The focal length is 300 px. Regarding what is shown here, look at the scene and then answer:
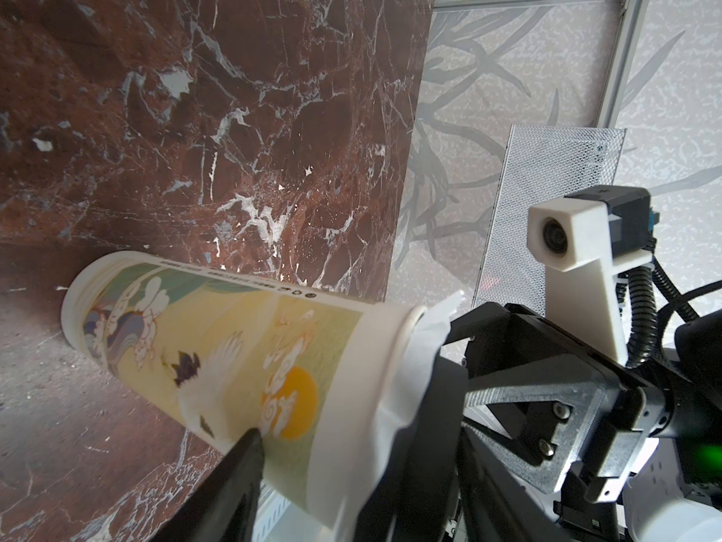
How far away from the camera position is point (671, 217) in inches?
23.46

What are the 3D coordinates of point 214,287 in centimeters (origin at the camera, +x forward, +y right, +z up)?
(12.7, -6.2, -0.6)

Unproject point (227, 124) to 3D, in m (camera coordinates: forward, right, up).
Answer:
(0.220, -0.097, 0.100)

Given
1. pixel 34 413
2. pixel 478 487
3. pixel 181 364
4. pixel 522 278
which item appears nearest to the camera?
pixel 478 487

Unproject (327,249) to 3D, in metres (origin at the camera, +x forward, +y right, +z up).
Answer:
(0.407, -0.045, 0.027)

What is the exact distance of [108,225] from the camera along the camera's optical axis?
16.1 cm

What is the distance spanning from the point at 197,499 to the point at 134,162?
0.171 metres

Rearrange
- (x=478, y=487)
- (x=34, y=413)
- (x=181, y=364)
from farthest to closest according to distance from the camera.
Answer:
(x=34, y=413)
(x=181, y=364)
(x=478, y=487)

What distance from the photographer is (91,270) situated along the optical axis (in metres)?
0.152

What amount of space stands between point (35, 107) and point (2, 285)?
0.073 m

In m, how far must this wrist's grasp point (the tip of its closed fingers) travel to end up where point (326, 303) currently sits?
0.043

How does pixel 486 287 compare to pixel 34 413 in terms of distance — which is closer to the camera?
pixel 34 413

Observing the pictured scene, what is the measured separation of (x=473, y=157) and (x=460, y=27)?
10.55 inches

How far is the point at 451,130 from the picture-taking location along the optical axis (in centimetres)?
71.9

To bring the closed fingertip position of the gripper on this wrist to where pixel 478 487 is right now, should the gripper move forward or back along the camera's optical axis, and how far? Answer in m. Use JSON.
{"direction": "back", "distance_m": 0.019}

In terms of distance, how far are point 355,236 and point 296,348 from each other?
0.402 m

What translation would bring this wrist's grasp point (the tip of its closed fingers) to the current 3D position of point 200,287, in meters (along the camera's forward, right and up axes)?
(0.032, -0.067, 0.043)

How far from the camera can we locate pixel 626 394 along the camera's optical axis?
14.4 cm

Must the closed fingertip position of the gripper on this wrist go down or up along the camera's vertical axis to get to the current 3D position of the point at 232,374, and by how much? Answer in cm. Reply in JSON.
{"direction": "up", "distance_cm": 1.8}

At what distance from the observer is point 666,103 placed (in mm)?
575

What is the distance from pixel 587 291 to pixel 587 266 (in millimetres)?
13

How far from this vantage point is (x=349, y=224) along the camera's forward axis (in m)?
0.458

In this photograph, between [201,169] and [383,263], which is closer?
[201,169]

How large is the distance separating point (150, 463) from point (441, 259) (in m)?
0.673

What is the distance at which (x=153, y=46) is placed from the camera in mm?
164

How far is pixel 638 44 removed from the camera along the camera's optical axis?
57.2cm

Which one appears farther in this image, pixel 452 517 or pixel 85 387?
pixel 85 387
